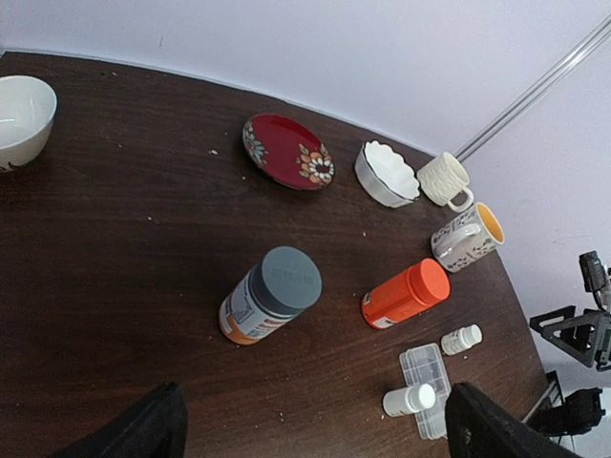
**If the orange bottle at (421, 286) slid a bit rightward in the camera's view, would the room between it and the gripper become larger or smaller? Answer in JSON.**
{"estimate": "larger"}

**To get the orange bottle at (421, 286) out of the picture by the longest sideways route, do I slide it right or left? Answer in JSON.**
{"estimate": "left"}

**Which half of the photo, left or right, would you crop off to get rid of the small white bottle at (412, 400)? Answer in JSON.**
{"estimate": "right"}

